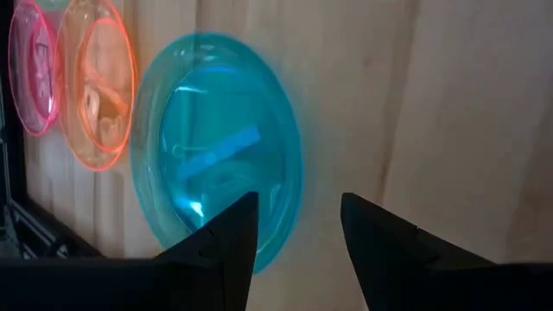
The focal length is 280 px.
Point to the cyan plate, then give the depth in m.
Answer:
(216,147), 0.193 m

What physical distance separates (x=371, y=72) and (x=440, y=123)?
39 millimetres

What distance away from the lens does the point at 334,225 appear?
15.4cm

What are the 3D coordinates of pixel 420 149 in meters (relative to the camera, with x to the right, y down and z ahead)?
(0.065, -0.004, 0.128)

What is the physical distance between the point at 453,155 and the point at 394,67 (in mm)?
47

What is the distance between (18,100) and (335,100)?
436 millimetres

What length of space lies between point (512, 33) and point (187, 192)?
20.7 centimetres

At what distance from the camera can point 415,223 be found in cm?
13.2

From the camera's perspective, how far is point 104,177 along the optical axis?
277mm

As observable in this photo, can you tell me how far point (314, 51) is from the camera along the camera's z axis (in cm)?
14.9

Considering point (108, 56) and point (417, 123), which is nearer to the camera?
point (417, 123)

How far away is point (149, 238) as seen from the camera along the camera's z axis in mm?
247

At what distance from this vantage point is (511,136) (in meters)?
0.110

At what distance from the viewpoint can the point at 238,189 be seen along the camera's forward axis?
188mm

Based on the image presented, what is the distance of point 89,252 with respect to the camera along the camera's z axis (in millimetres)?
298

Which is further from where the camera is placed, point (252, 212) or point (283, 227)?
point (283, 227)

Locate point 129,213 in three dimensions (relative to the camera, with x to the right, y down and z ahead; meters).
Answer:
(-0.139, 0.052, 0.260)

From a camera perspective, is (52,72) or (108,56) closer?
(108,56)
